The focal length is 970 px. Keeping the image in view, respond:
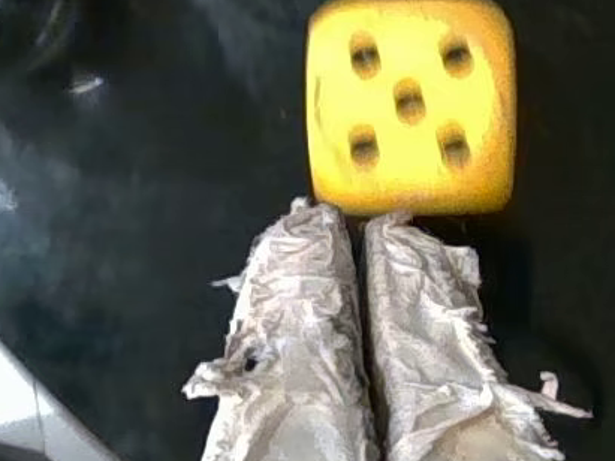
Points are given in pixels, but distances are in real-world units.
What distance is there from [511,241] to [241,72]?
0.10 m

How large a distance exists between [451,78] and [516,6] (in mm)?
63

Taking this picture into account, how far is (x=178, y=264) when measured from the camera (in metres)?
0.30

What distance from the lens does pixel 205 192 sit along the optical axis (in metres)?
0.30

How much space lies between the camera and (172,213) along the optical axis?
0.996ft

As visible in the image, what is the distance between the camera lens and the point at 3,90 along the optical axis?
1.019 ft

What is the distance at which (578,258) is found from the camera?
0.29 metres

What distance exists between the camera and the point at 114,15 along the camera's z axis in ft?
1.01

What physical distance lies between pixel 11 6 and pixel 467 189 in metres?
0.16

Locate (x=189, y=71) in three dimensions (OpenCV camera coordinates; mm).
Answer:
(-37, -49, 303)

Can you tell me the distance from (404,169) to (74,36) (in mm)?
126

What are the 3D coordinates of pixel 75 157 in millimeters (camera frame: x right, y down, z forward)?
(-74, -23, 308)

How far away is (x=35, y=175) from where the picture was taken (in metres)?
0.31

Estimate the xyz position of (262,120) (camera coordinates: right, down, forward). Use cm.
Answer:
(-1.4, -3.3, 30.0)

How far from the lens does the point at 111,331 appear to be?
0.30 metres

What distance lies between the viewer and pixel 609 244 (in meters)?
0.29
